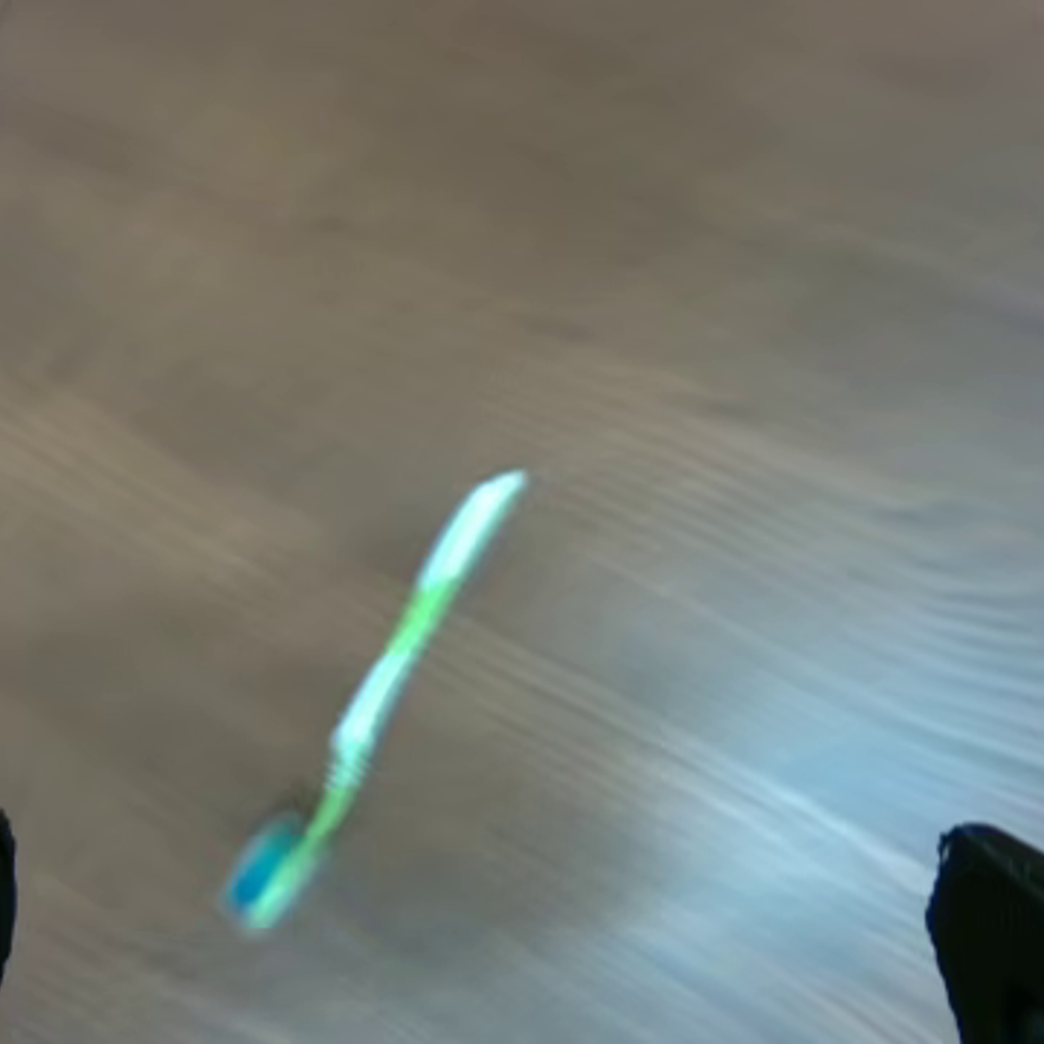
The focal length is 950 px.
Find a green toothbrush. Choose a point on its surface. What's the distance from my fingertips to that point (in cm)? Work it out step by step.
Where the fingertips would meet: at (469, 858), depth ~ 9.5 cm
Green toothbrush: at (279, 859), depth ~ 35.3 cm
Forward = object depth - fingertip depth = 35.3 - 9.5 = 25.8 cm
Right of the fingertips ~ -7.4 cm
Down from the fingertips ~ 9.2 cm
Distance = sqrt(forward**2 + right**2 + down**2) = sqrt(25.8**2 + (-7.4)**2 + 9.2**2) = 28.4 cm
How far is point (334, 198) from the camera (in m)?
0.41
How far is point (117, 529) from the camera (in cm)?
38.9
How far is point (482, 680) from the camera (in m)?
0.36
